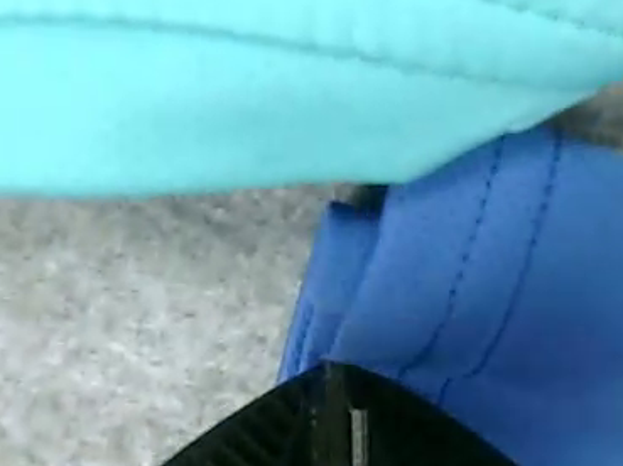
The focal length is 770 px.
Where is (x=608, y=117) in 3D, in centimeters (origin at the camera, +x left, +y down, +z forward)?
(-4.0, -1.6, 10.0)

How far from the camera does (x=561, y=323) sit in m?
0.11

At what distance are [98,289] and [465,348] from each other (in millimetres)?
55

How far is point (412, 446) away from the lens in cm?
10.0

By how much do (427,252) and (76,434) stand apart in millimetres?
65

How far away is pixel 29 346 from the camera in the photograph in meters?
0.12

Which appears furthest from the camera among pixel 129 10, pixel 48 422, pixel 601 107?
pixel 48 422

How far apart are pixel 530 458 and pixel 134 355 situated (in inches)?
2.53

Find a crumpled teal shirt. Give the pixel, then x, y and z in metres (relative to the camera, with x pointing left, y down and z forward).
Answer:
(279, 7), at (0.002, -0.018, 0.060)

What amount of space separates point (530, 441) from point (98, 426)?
69 millimetres

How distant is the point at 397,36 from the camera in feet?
0.20

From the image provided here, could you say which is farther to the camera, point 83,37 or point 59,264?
point 59,264

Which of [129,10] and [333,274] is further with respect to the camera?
[333,274]

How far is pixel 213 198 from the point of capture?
110mm

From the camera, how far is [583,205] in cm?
10.1

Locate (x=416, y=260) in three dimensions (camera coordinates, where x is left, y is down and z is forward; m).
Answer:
(-0.014, 0.004, 0.105)

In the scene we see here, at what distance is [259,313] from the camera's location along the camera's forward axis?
116 millimetres

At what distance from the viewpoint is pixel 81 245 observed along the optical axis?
11.4cm
